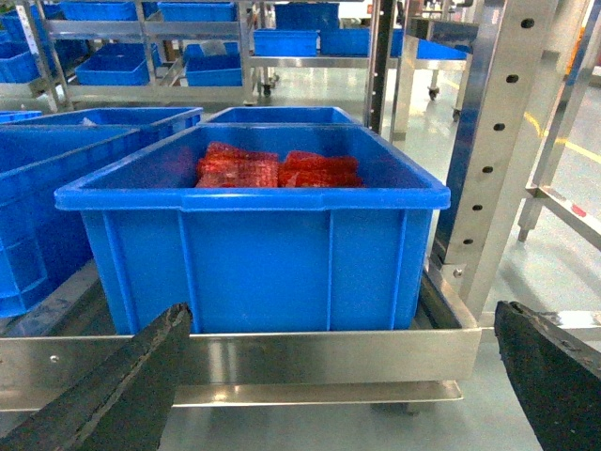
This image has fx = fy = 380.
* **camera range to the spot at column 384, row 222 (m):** 0.333
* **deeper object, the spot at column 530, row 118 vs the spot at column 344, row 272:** spot at column 530, row 118
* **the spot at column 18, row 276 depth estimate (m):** 0.417
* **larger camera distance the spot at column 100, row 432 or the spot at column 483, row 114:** spot at column 483, row 114
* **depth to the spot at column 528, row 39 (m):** 0.356
